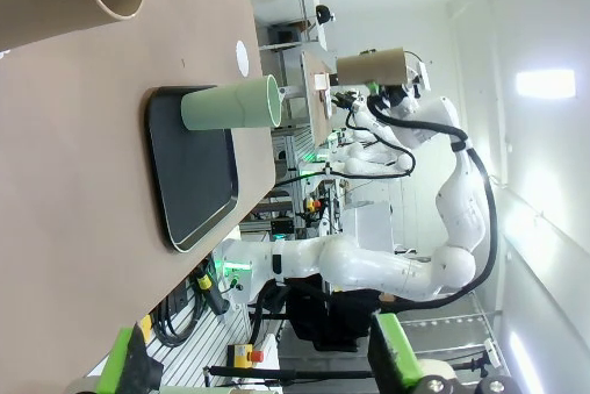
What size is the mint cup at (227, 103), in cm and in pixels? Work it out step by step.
True size ≈ 17.0 cm
Endpoints: (181, 105), (279, 101)
Size in the image = sqrt((279 - 181)^2 + (105 - 101)^2) = 98 px
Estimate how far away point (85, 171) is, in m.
0.46
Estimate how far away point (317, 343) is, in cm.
313.6
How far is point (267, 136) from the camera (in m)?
1.26
